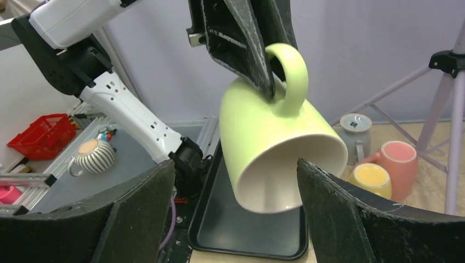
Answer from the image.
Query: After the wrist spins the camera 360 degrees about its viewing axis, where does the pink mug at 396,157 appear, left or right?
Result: Right
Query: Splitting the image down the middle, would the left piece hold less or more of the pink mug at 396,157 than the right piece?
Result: Less
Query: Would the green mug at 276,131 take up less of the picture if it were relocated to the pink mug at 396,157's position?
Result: Yes
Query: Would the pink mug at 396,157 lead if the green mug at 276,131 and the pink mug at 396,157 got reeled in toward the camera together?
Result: No
